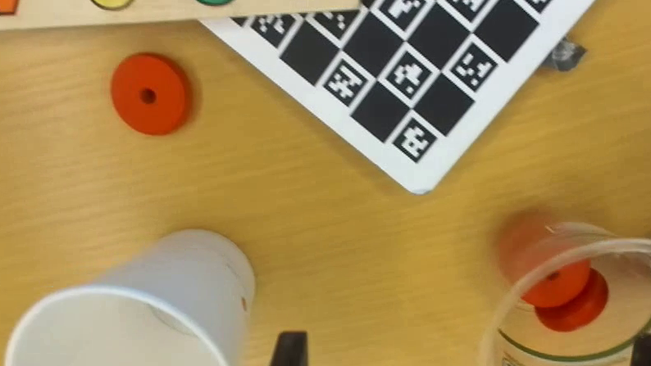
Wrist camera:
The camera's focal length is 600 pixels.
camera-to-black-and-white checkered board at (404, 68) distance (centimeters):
26.3
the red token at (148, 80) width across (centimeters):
3.7
